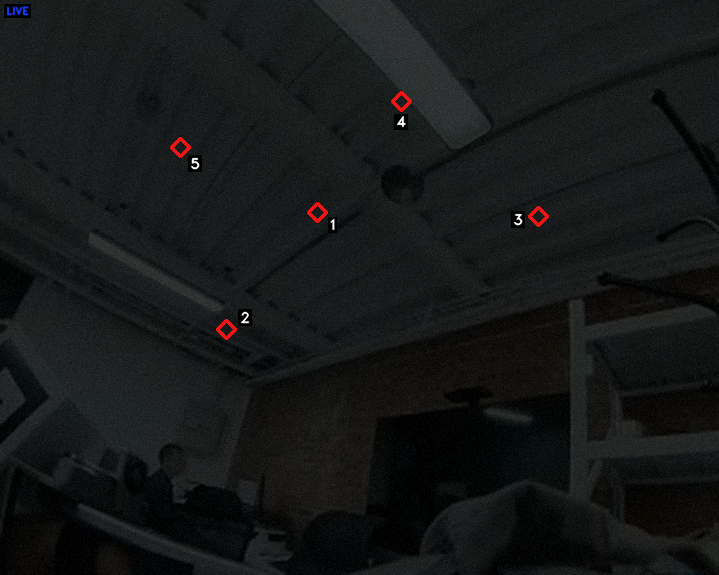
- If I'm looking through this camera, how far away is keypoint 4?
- ~177 centimeters.
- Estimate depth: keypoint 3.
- ~202 centimeters.
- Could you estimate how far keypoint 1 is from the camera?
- ~254 centimeters.
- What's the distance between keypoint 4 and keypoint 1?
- ~98 centimeters.
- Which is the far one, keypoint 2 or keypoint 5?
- Keypoint 2.
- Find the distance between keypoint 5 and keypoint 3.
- ~223 centimeters.
